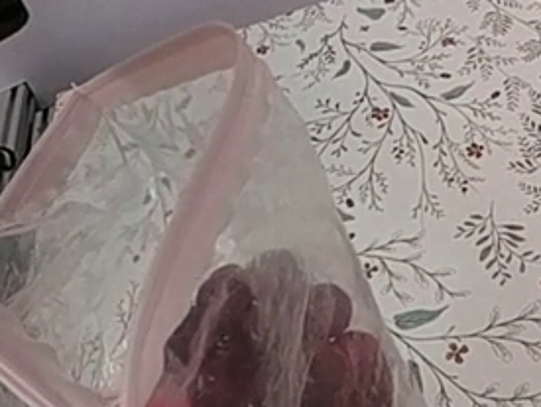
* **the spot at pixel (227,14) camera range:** 72.4 centimetres
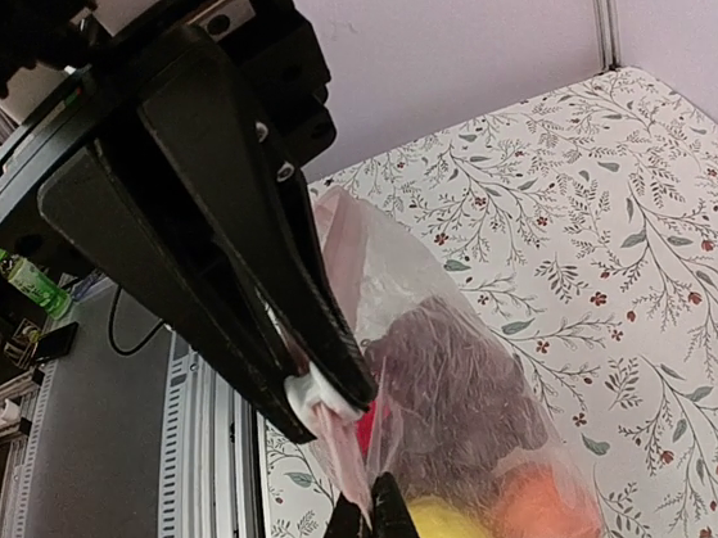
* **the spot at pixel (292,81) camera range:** 11.9 centimetres
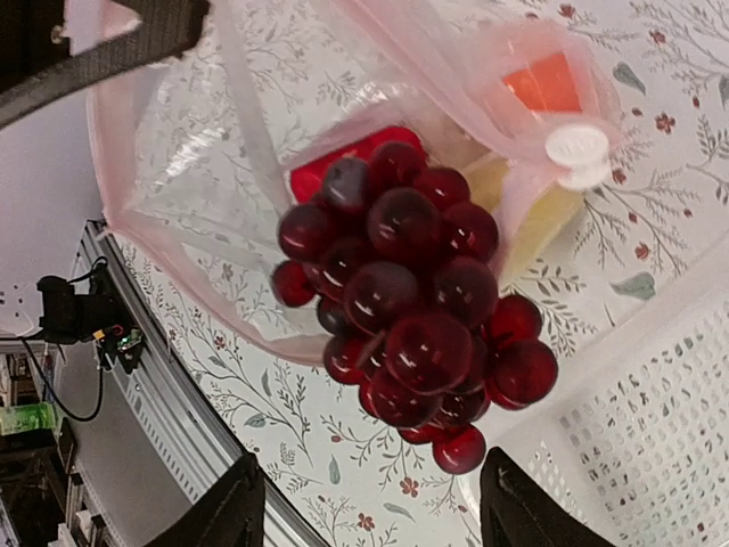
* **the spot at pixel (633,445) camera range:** 20.9 centimetres
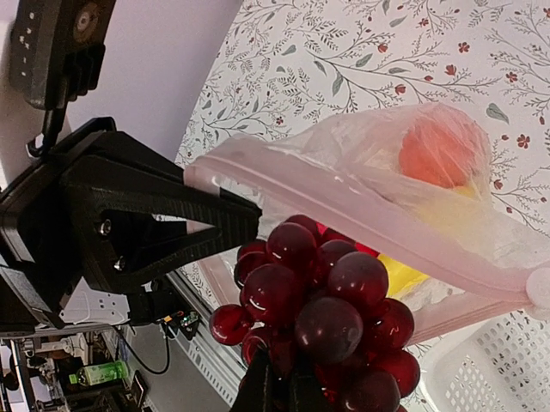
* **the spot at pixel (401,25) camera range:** 33.9 centimetres
